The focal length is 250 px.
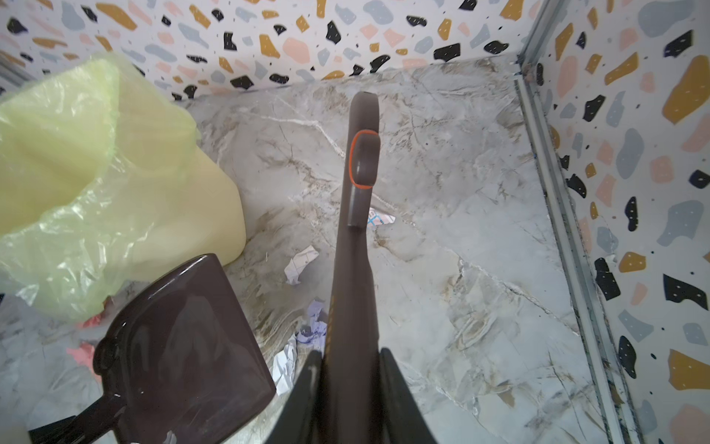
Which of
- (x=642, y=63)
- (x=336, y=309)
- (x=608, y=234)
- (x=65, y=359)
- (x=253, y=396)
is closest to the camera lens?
(x=336, y=309)

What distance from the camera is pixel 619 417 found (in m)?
0.342

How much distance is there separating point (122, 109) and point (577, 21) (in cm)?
67.3

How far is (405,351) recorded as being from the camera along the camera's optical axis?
37.3 centimetres

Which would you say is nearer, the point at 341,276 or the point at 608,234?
the point at 341,276

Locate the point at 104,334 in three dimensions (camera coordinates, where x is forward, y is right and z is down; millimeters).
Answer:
(473, -466, 203)

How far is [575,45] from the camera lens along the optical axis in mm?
428

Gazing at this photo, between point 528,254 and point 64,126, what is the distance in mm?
686

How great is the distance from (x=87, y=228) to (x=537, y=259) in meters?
0.559

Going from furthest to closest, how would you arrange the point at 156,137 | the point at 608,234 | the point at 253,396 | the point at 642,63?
the point at 608,234 → the point at 642,63 → the point at 156,137 → the point at 253,396

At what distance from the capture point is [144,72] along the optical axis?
61.6cm

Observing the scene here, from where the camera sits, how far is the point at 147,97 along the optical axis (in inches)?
11.65

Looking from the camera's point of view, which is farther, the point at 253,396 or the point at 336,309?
the point at 253,396

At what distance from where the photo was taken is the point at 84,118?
13.24 inches

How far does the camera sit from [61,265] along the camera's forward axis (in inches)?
9.67

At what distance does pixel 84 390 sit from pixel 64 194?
0.335m

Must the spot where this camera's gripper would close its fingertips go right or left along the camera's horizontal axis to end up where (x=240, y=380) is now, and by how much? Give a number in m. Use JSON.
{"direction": "left", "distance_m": 0.106}

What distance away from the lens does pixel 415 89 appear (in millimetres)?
534

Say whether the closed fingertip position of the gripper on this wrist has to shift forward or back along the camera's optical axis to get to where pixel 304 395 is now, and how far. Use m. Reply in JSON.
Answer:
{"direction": "back", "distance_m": 0.024}

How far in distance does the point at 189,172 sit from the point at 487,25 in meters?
0.597

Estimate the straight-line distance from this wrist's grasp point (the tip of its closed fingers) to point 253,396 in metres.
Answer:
0.205

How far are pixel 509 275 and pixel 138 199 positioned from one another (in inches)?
19.21

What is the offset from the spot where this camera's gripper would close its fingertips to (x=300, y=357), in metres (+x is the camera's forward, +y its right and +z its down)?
(0.303, -0.077, 0.154)

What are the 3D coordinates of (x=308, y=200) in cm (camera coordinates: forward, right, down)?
(49.0, -8.1, -3.6)

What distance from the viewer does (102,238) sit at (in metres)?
0.249

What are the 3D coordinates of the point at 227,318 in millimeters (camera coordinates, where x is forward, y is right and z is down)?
(261, -128, 96)
